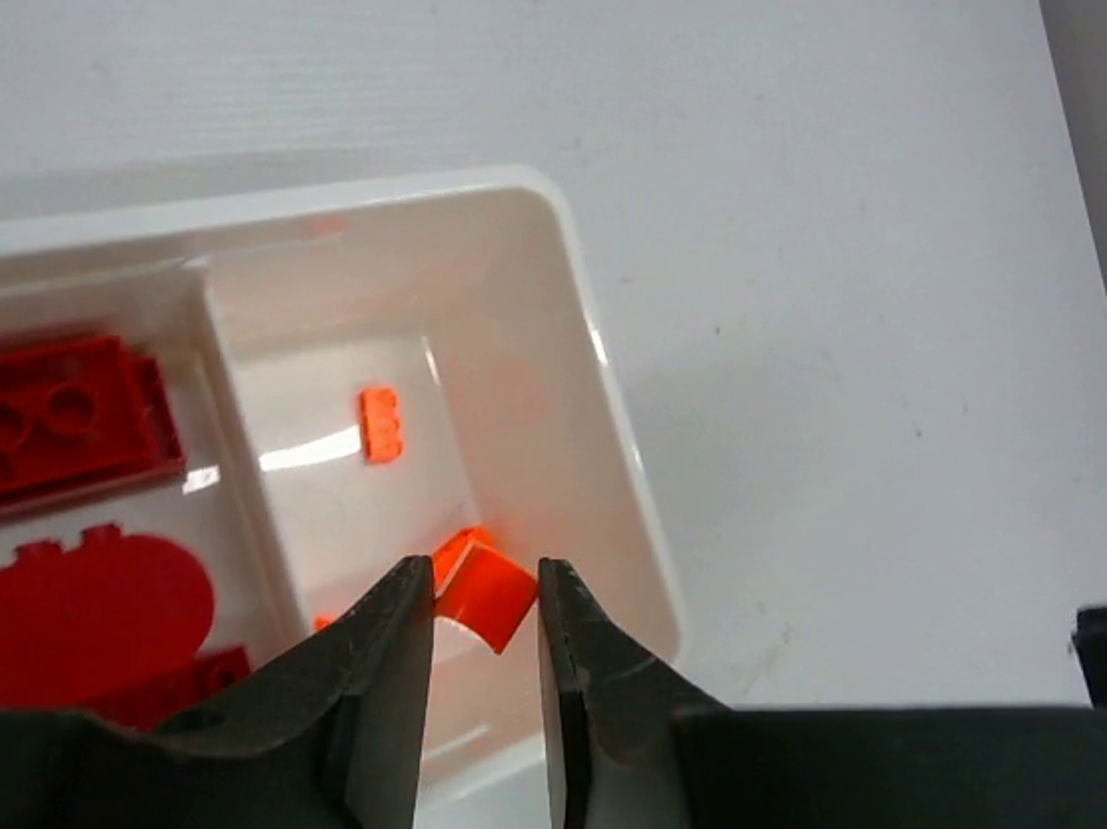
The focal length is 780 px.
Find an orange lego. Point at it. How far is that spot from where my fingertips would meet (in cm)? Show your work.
Where the fingertips would meet: at (497, 576), depth ≈ 14.9 cm
Orange lego: at (484, 598), depth ≈ 15.0 cm
Forward = object depth − fingertip depth = 15.0 − 14.9 = 0.1 cm
Right of the fingertips ≈ -0.3 cm
Down from the fingertips ≈ 0.4 cm
Total distance = √(forward² + right² + down²) = √(0.1² + (-0.3)² + 0.4²) = 0.5 cm
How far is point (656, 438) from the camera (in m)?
0.32
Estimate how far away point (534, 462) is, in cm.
24.1
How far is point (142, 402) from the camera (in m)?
0.20
